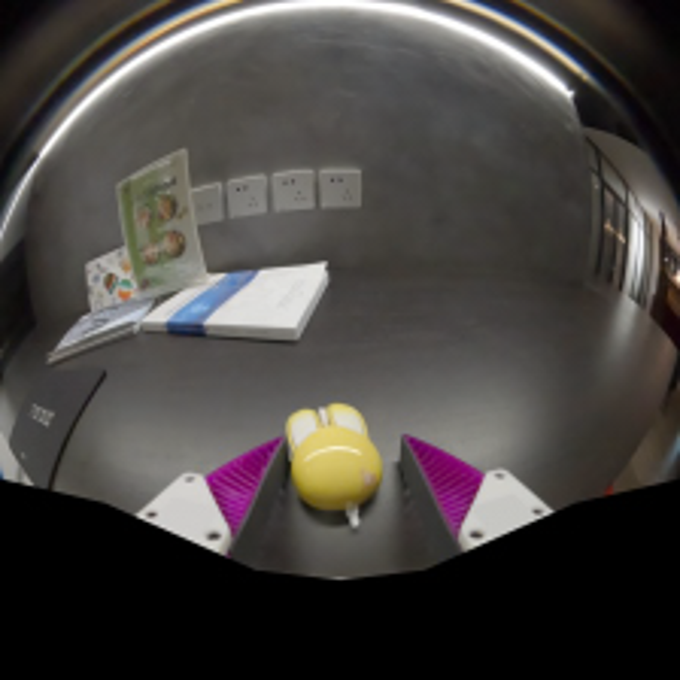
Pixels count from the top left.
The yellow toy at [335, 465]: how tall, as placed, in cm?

It's 5.3 centimetres tall.

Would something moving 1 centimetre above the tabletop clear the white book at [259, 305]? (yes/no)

no

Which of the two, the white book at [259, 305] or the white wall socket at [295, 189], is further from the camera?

The white wall socket, it's more distant.

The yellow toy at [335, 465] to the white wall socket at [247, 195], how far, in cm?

Looks like 55.8 centimetres.

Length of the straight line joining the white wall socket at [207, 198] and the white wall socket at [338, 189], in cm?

Best guess: 29.4 centimetres.

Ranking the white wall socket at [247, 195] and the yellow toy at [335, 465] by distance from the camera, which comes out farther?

The white wall socket sits farther back.

